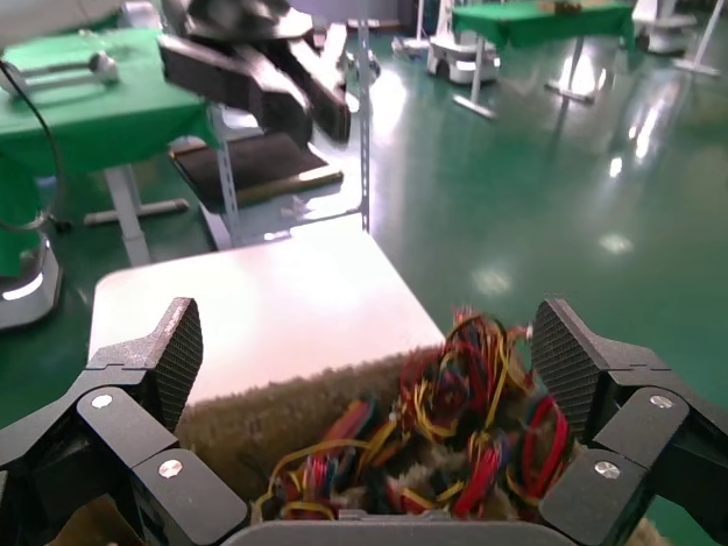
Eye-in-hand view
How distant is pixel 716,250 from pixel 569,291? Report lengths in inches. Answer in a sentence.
Pixel 716,250 lies at a distance from pixel 569,291 of about 29.4 inches.

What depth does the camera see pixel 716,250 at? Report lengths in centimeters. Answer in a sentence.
The depth of pixel 716,250 is 220.7 centimeters.

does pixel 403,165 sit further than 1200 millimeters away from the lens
Yes

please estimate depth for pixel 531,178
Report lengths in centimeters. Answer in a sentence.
Along the camera's viewing axis, pixel 531,178 is 274.9 centimeters out.

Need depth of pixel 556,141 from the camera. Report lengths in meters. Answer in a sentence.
Along the camera's viewing axis, pixel 556,141 is 3.148 meters out.

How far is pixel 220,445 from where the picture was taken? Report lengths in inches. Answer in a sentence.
From where the picture was taken, pixel 220,445 is about 16.1 inches away.

